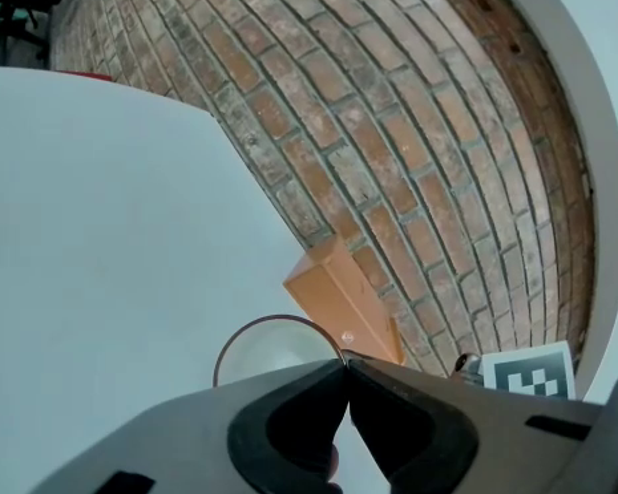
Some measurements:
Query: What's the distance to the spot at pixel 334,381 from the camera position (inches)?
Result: That's 3.4 inches.
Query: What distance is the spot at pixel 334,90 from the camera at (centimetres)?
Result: The spot at pixel 334,90 sits about 30.0 centimetres away.
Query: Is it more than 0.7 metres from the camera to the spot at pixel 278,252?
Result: No.
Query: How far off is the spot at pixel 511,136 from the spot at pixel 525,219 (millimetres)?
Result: approx 177 millimetres
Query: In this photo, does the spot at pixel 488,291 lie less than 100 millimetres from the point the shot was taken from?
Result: No.
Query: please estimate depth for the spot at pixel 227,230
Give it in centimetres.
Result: I'd estimate 24.0 centimetres.
